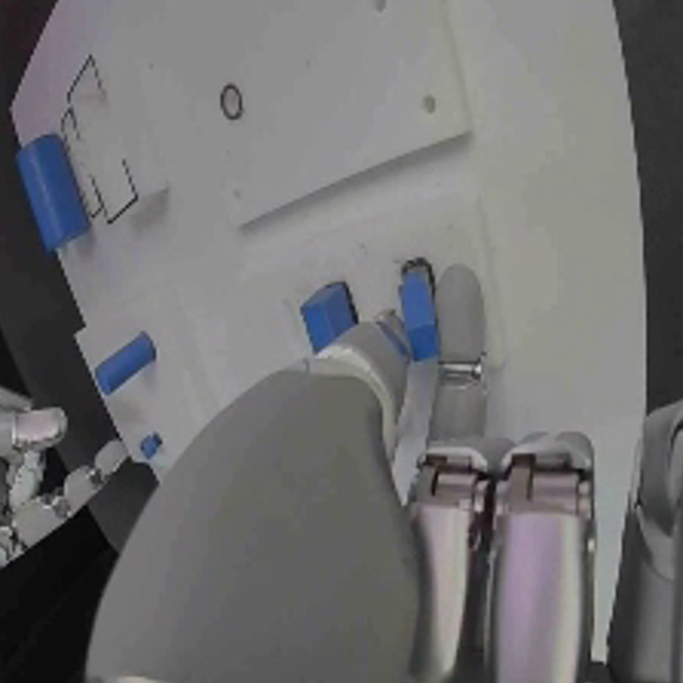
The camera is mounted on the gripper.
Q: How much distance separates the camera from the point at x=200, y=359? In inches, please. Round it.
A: The point at x=200, y=359 sits about 10 in away.
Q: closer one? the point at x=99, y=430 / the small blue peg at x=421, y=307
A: The small blue peg at x=421, y=307 sits closer.
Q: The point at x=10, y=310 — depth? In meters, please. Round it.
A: Somewhere near 0.46 m.
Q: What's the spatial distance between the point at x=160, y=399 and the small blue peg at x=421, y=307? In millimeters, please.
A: Looks like 207 mm.
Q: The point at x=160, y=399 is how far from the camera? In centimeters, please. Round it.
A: The point at x=160, y=399 sits about 27 cm away.
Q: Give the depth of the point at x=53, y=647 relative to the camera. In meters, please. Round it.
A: Somewhere near 0.87 m.
